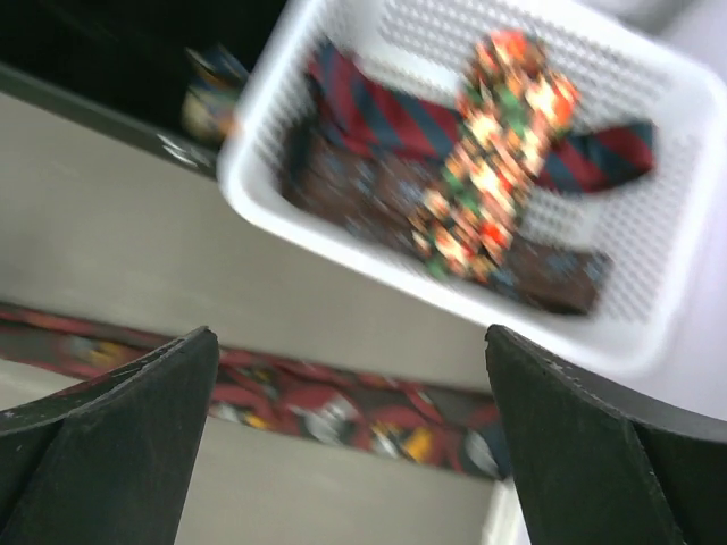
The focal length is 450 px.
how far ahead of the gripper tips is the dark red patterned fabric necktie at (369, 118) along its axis 302 mm
